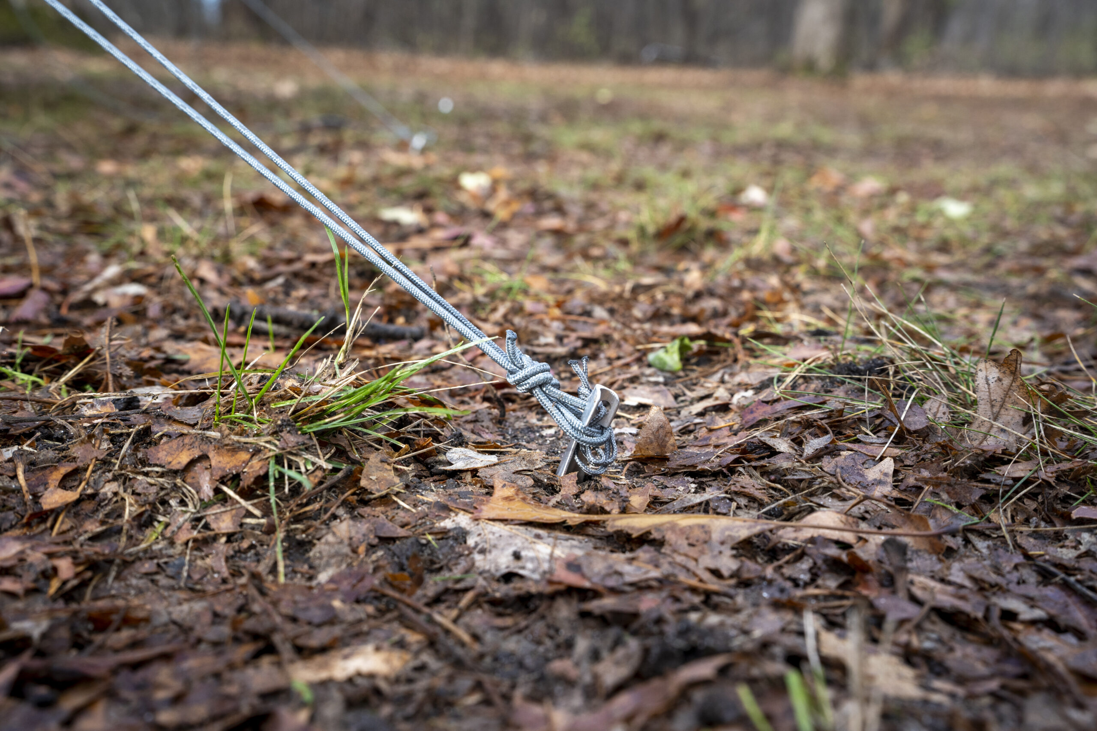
Straight-line distance, the metal tent stake at (587, 418) to the small twig at (432, 616): 99 mm.
The cord knot at (564, 406) and the curled dead leaf at (999, 404) sit about 196 mm from each other.
The nearer to the camera, of the spot at (199, 545) and the curled dead leaf at (999, 404), is the spot at (199, 545).
